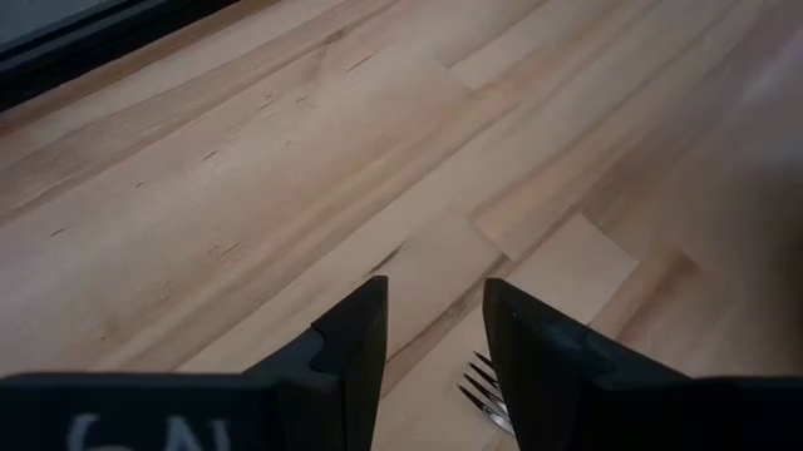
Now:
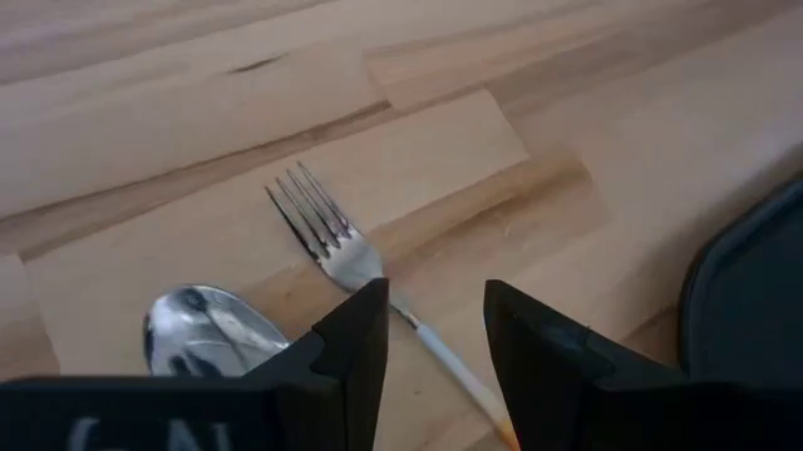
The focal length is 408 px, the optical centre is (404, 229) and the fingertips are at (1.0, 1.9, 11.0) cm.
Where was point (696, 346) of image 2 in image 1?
out of view
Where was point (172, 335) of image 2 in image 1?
out of view
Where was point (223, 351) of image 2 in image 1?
out of view
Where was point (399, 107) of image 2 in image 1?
[515, 256]
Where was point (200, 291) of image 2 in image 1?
out of view
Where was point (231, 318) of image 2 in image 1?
out of view
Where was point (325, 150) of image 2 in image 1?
[469, 321]
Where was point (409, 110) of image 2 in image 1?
[523, 257]
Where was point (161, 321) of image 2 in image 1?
out of view
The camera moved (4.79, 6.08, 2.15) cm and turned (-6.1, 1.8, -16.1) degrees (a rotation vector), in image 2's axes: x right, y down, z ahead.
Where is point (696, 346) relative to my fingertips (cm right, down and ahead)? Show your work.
Match in image 1: out of view, so can't triangulate
Depth ≈ 15.9 cm
Right of the camera ≈ 11.6 cm
Down from the camera ≈ 4.6 cm
Offset = (right, down, depth) - fingertips = (11.6, 4.6, 15.9) - (1.0, 1.9, 11.0) = (10.6, 2.7, 4.9) cm
Between the fingers? no
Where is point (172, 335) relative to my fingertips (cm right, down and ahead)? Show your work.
Match in image 1: out of view, so can't triangulate
Depth ≈ 12.6 cm
Right of the camera = (x - centre x) · depth / focal length = (172 - 404) · 12.6 / 408 = -7.2 cm
Down from the camera = (y - centre y) · depth / focal length = (335 - 229) · 12.6 / 408 = 3.3 cm
Offset = (right, down, depth) - fingertips = (-7.2, 3.3, 12.6) - (1.0, 1.9, 11.0) = (-8.2, 1.4, 1.6) cm
Between the fingers? no
